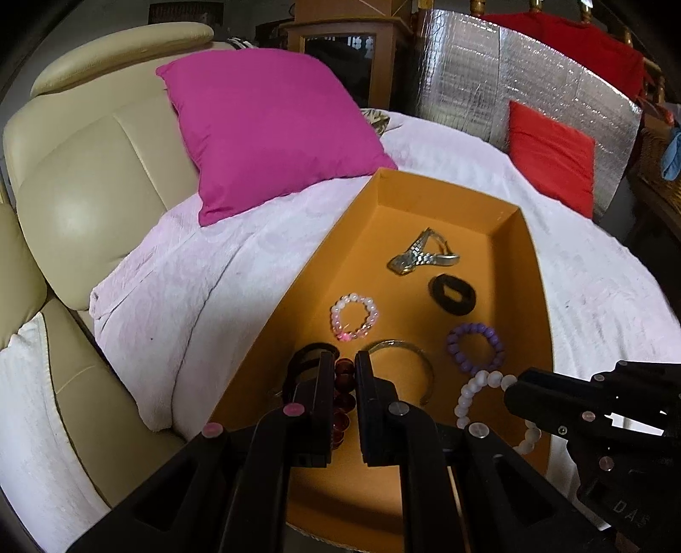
[request] From the camera, how far is pixel <484, 277>? (Unit: millimeters) Leave out the unit.
[reply] 262
[request] What's the depth to pixel <509, 214>? (Unit: millimeters) Leave out the unit.
[reply] 280
[request] Quick one: depth of pixel <278, 333>? (Unit: millimeters) Leave out the unit.
[reply] 175
[request] Depth of pixel <277, 301> from the viewer? (Unit: millimeters) Leave out the unit.
[reply] 249
[request] Please give distance of pixel <262, 197> from pixel <160, 246>. (Unit: millimeters) Leave out the unit.
[reply] 167
[request] Which is nearer to us in this shot, pixel <160, 246> or pixel <405, 276>?
[reply] pixel <405, 276>
[request] Find the distance between pixel <484, 277> and pixel <509, 214>. (Unit: millimeters) Leave out the unit.
[reply] 106
